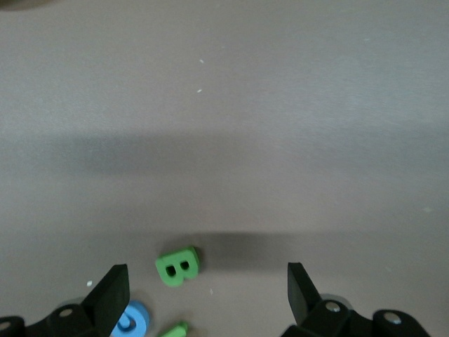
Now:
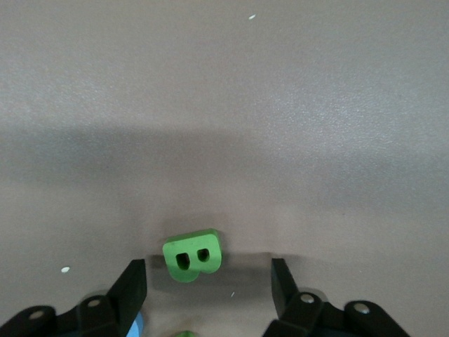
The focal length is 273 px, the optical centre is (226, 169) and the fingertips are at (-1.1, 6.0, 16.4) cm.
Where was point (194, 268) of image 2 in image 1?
[179, 276]
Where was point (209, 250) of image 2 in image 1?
[189, 262]
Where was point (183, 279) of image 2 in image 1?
[172, 284]
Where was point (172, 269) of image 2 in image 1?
[163, 277]
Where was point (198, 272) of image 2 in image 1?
[182, 278]
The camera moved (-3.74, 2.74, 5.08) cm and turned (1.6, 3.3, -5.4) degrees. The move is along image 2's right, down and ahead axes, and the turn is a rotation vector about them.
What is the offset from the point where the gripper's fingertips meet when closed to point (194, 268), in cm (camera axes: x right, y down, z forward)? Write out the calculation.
In image 1: (179, 276)
Lens distortion: small
Corrected for the turn = (179, 276) rotated by (-1.6, -3.3, 5.4) degrees = (151, 281)
Disparity in x = 151 - 194 = -43 px
Pixels from centre = 151 - 226 = -75 px
Depth = (focal length · move right - pixels from centre · move ahead) / disparity = (273 · (-3.74) - (-75) · 5.08) / (-43) = (-1021.02 - (-381)) / (-43) = -640.02 / (-43) = 14.9 cm
Right of the camera = (x - centre x) · depth / focal length = (194 - 226) · 14.9 / 273 = -1.7 cm
Down from the camera = (y - centre y) · depth / focal length = (268 - 169) · 14.9 / 273 = 5.4 cm
From the fingertips = (right, down, depth) - fingertips = (-1.7, 5.4, 14.9) - (-1.1, 6.0, 16.4) = (-0.6, -0.6, -1.5) cm
Is that point where the fingertips would close? yes
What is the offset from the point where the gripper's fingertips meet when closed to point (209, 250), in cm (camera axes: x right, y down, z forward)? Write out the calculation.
In image 1: (189, 262)
Lens distortion: small
Corrected for the turn = (189, 262) rotated by (-1.6, -3.3, 5.4) degrees = (163, 267)
Disparity in x = 163 - 209 = -46 px
Pixels from centre = 163 - 226 = -63 px
Depth = (focal length · move right - pixels from centre · move ahead) / disparity = (273 · (-3.74) - (-63) · 5.08) / (-46) = (-1021.02 - (-320.04)) / (-46) = -700.98 / (-46) = 15.2 cm
Right of the camera = (x - centre x) · depth / focal length = (209 - 226) · 15.2 / 273 = -0.9 cm
Down from the camera = (y - centre y) · depth / focal length = (250 - 169) · 15.2 / 273 = 4.5 cm
From the fingertips = (right, down, depth) - fingertips = (-0.9, 4.5, 15.2) - (-1.1, 6.0, 16.4) = (0.2, -1.5, -1.2) cm
Is that point where the fingertips would close? maybe
